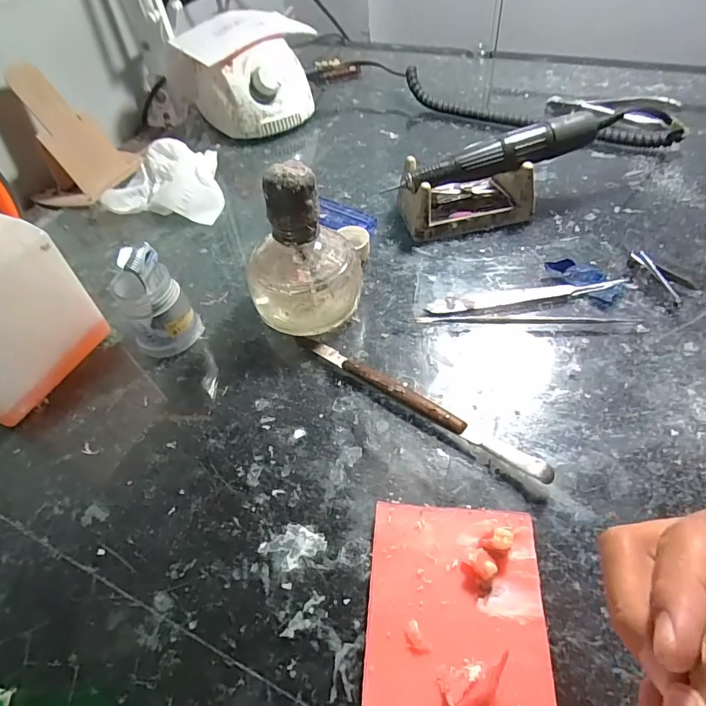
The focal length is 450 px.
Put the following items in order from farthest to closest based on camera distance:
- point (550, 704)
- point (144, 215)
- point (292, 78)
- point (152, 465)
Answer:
point (292, 78), point (144, 215), point (152, 465), point (550, 704)

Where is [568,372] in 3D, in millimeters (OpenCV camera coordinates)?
(131, 12, 277)

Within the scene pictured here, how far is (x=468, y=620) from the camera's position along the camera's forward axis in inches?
7.81

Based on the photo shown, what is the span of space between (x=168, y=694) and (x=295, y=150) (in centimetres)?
47.2

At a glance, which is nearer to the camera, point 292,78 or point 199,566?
point 199,566

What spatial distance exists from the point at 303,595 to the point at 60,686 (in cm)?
11.1

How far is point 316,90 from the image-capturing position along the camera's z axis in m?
0.56

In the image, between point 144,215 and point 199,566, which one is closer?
point 199,566

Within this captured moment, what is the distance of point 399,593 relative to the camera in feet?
0.68

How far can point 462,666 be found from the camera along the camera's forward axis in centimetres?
18.7

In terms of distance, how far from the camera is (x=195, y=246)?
38.8 cm

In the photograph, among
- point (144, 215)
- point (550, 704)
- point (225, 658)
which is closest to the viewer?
point (550, 704)

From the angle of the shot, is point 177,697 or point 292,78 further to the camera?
point 292,78

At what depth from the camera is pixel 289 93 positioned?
0.48 meters

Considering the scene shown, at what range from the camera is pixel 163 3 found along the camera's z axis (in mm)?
463

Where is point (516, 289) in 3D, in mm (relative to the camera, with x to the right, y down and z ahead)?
(115, -44, 321)

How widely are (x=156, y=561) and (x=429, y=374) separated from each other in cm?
18.2

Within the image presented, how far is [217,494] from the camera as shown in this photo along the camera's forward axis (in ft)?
0.81

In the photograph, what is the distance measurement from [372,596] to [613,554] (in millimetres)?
106

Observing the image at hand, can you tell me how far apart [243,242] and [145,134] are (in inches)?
10.36

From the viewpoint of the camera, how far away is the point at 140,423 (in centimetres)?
28.1

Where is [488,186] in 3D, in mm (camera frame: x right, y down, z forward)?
(116, -142, 390)

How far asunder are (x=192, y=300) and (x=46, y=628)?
0.21m
